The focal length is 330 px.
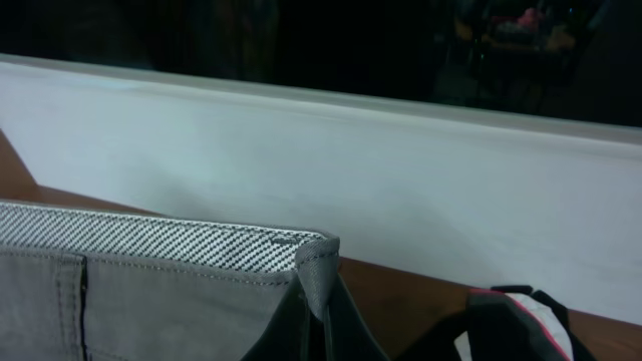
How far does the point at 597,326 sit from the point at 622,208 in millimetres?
276

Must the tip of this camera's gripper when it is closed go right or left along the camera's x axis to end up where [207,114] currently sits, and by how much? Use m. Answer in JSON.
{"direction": "left", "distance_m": 0.215}

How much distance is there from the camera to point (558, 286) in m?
0.631

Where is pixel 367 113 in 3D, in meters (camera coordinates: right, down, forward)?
(0.082, -0.108, 0.538)

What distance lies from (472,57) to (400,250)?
395mm

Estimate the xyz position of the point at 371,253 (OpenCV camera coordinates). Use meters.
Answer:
(0.119, 0.164, 0.721)

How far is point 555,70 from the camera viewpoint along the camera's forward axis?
1.731 ft

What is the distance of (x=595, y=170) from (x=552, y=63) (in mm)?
183

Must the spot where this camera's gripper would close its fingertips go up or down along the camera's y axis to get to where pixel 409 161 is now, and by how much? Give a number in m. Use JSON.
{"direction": "up", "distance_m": 0.064}

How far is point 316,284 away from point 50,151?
1.050 meters

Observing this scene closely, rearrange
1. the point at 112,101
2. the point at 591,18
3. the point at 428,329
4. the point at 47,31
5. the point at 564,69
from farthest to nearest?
the point at 47,31
the point at 112,101
the point at 428,329
the point at 564,69
the point at 591,18

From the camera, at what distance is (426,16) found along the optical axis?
54.1 centimetres

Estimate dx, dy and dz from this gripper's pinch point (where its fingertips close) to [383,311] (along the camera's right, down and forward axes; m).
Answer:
(0.133, 0.233, 0.561)

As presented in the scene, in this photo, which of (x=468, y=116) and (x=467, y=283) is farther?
(x=467, y=283)

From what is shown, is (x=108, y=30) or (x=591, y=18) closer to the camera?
(x=591, y=18)

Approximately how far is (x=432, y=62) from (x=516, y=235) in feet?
1.139

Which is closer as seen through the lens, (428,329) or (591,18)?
(591,18)

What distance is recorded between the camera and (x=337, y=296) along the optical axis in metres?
0.076

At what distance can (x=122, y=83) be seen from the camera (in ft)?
2.126

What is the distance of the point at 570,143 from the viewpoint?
0.473 metres

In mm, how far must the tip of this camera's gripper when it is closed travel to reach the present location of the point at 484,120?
501

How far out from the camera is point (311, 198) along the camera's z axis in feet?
2.224

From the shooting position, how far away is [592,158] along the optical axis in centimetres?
47.7

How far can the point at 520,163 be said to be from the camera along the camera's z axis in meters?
0.512

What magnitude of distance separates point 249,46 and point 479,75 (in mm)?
439

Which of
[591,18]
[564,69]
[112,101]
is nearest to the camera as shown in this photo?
[591,18]

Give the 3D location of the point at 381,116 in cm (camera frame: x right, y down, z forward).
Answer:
(10.4, -10.2, 53.3)
